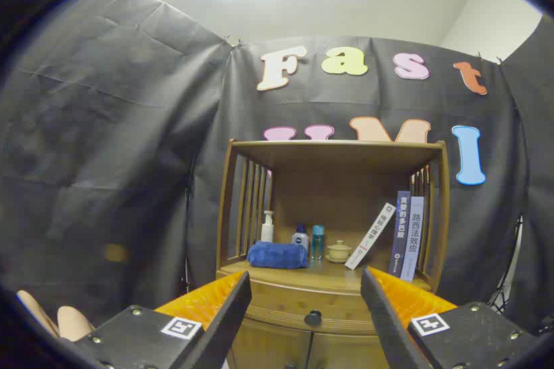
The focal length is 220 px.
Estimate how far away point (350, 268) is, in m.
0.61
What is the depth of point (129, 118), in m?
0.55
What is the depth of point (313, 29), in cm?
112.6
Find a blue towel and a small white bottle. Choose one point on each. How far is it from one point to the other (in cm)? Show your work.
Blue towel: at (280, 256), depth: about 58.4 cm
Small white bottle: at (268, 212), depth: about 75.1 cm
Offset across the image: about 13.6 cm
Depth offset = 75.1 - 58.4 = 16.7 cm
Total distance = sqrt(offset across the image^2 + depth offset^2) = sqrt(13.6^2 + 16.7^2) = 21.5 cm
